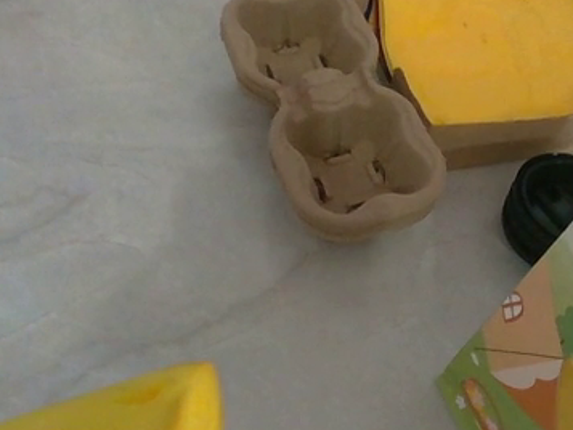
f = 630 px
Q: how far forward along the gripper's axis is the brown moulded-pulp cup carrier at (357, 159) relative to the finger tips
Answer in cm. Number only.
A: 34.1
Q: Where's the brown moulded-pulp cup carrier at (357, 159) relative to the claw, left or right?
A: left
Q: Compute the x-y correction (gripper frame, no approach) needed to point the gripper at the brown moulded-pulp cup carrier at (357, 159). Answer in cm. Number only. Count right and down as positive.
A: (-1.8, 12.9)
